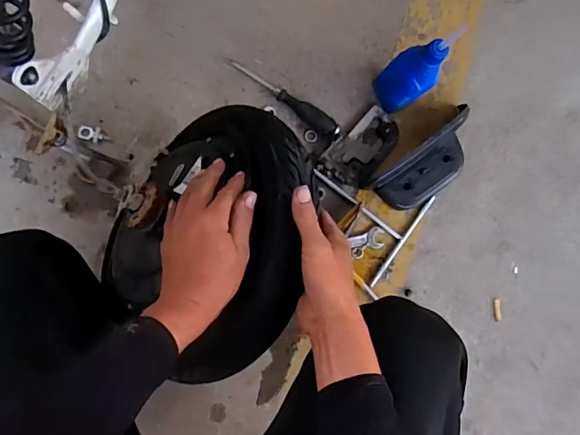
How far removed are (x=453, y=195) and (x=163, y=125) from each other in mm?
491

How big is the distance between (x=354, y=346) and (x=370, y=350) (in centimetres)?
1.7

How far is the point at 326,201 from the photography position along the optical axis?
747 mm

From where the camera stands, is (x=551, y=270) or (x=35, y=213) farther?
(x=551, y=270)

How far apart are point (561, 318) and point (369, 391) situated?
591 millimetres

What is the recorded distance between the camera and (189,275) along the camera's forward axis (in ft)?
1.332

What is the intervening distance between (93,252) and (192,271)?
374mm

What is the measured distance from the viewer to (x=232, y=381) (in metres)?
0.728

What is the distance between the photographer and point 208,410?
717 mm

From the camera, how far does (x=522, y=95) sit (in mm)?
801

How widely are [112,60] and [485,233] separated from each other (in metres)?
0.674

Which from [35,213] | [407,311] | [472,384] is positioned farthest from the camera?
[472,384]

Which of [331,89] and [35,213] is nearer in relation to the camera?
[35,213]

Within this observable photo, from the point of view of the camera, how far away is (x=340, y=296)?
1.361ft

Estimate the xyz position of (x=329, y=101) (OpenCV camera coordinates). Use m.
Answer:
(0.066, -0.193, 0.775)

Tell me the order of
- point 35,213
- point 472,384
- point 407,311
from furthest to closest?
1. point 472,384
2. point 35,213
3. point 407,311

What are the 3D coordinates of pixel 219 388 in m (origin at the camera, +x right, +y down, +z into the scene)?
(-0.110, 0.266, 0.725)

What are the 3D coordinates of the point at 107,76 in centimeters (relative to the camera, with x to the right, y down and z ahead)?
(-28.6, -22.1, 72.9)

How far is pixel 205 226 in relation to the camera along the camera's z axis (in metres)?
0.420

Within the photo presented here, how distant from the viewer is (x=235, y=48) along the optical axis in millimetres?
764

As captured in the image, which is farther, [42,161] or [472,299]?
[472,299]

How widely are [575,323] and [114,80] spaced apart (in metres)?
0.874

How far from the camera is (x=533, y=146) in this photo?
0.797 m
